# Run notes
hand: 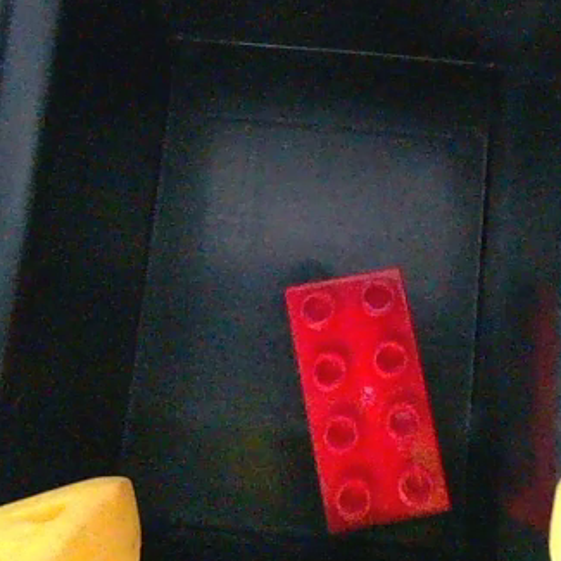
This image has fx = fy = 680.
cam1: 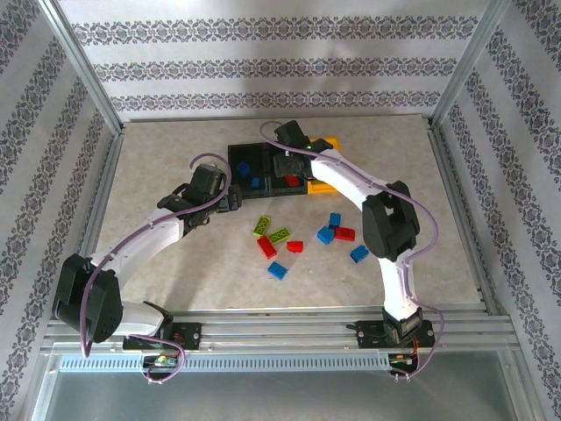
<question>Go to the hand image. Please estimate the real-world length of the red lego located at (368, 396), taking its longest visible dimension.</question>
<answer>6.4 cm</answer>
